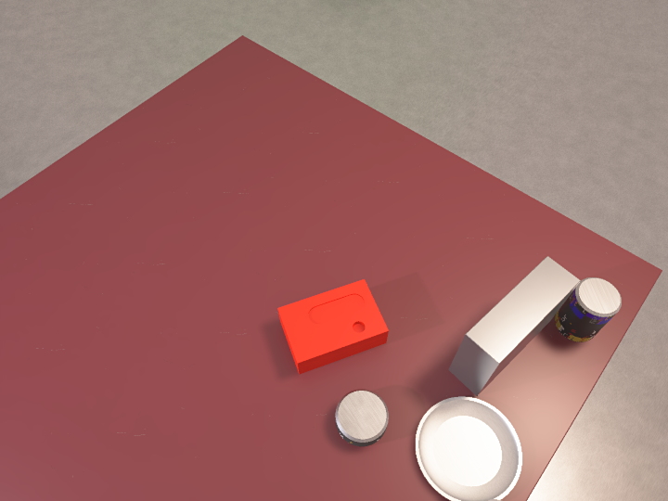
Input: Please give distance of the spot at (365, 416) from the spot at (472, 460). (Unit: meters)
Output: around 0.18 meters
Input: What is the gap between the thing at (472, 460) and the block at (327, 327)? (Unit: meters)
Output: around 0.14 meters
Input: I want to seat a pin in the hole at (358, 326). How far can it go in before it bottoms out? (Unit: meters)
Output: around 0.01 meters
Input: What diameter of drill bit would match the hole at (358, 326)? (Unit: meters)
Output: around 0.02 meters
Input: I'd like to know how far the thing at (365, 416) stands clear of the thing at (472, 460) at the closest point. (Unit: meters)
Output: around 0.05 meters
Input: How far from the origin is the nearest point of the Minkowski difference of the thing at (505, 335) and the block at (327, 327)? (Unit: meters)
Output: around 0.12 meters
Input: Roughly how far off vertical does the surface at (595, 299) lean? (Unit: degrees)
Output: around 90°
